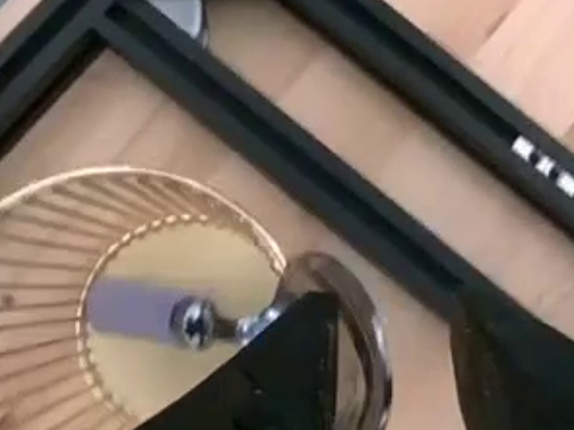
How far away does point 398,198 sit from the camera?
0.248 m

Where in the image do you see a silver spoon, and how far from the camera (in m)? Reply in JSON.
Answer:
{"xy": [163, 314], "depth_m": 0.242}

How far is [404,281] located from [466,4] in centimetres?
12.1

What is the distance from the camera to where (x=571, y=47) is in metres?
0.254

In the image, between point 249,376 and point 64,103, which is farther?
point 64,103

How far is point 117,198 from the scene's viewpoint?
0.845 feet

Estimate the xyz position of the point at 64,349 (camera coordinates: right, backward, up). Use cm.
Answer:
(-8.5, -25.3, -5.2)

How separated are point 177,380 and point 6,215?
95 mm

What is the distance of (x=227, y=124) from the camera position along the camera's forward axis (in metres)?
0.243

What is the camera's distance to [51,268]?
0.258m

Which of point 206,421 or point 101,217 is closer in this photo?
point 206,421

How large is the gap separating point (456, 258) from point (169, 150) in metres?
0.123

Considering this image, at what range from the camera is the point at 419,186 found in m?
0.248

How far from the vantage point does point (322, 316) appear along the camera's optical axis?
0.090 metres

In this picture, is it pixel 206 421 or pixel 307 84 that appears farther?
pixel 307 84

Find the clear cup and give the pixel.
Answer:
(86, 308)

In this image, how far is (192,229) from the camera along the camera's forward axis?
255 millimetres

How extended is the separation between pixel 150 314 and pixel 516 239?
5.66 inches

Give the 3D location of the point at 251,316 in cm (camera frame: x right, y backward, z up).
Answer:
(-1.3, -24.5, -3.9)
